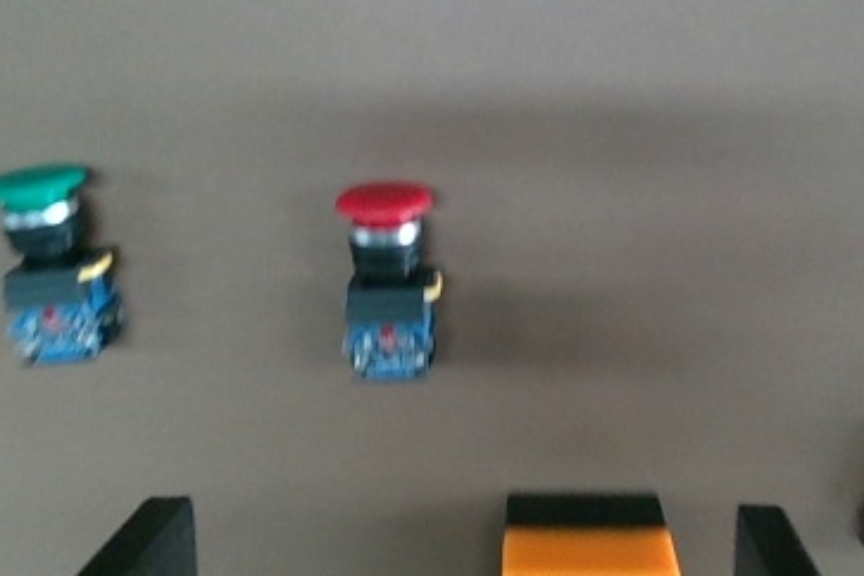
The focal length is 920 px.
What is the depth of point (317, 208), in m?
0.394
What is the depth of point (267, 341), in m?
0.408
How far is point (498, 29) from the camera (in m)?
0.377
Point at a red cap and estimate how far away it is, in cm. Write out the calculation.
Pixel: (389, 201)
Edge pixels: (336, 204), (432, 204)
Size in the image = 432 − 336 = 96 px
Actual size ≈ 3.8 cm
Distance = focal length × actual size / size in the image = 920 × 3.8 / 96 = 36.4 cm
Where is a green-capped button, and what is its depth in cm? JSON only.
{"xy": [22, 189], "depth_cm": 35.8}
